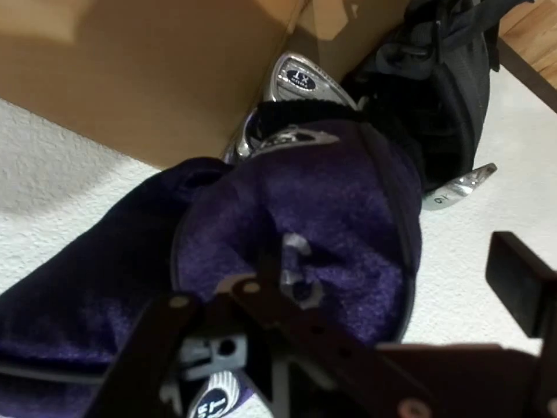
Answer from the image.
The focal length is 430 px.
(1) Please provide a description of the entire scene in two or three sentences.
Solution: Soft, dark purple covers with dark piping lie among metal golf club heads, and part of a black bag is visible near the top right. A plain brown surface resembling cardboard is behind them, and a textured white surface surrounds them. Dark parts of a gripper extend into the view from the bottom and right edges.
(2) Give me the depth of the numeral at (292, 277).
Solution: Approximately 15.2 centimetres.
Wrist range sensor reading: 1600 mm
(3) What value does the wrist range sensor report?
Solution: 1600 mm
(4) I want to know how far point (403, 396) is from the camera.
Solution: Approximately 7.0 centimetres.
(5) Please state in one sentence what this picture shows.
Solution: The picture shows golf clubs and plush purple covers viewed from just behind a dark gripper.
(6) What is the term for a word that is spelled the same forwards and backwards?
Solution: A palindrome
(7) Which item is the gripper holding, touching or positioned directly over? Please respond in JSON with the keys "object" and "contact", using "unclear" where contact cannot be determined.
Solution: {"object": "purple fabric cover", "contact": "unclear"}
